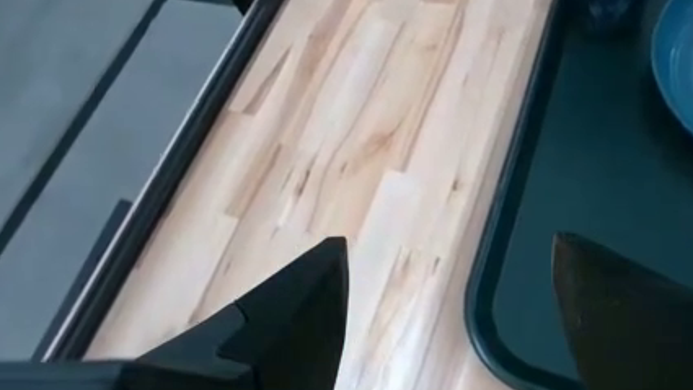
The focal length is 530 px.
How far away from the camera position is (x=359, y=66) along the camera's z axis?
598 mm

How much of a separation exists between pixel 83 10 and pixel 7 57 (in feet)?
1.36

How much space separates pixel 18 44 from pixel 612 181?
2.83 metres

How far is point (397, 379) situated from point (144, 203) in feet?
1.10

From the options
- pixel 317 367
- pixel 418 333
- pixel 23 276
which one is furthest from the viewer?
pixel 23 276

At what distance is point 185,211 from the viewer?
59.5 centimetres

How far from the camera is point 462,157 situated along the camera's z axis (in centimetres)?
50.6

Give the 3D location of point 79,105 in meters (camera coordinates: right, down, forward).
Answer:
(-1.077, -0.368, 2.229)

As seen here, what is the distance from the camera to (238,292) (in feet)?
1.74

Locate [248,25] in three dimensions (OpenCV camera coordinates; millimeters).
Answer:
(-122, -215, 670)

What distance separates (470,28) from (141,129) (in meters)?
1.73

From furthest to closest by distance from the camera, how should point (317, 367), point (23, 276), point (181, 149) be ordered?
point (23, 276), point (181, 149), point (317, 367)

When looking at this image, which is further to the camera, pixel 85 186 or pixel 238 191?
pixel 85 186

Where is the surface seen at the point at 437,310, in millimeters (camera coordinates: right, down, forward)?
(80, 99, 455)

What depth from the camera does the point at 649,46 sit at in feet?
1.57

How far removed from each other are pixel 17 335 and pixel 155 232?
1560 millimetres

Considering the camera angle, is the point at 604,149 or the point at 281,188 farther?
the point at 281,188

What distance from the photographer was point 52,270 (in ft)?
6.23

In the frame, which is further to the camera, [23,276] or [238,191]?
[23,276]

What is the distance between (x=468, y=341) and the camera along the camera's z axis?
0.44 meters

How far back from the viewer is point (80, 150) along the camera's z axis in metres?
2.11

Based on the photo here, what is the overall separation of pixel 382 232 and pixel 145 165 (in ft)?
5.39

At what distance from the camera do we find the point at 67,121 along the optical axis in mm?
2212
